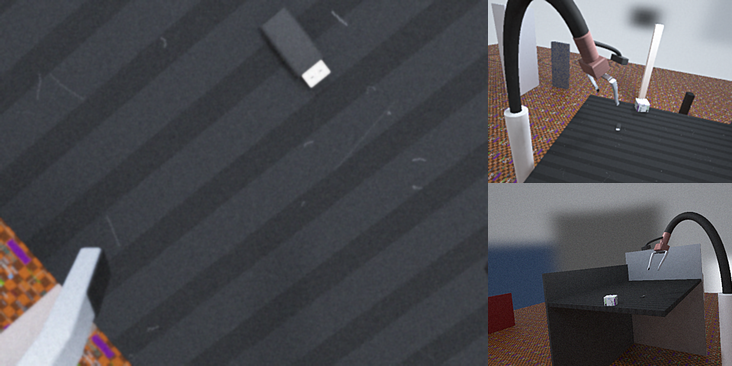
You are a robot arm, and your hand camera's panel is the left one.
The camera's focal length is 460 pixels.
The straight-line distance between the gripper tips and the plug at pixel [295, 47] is 178mm.
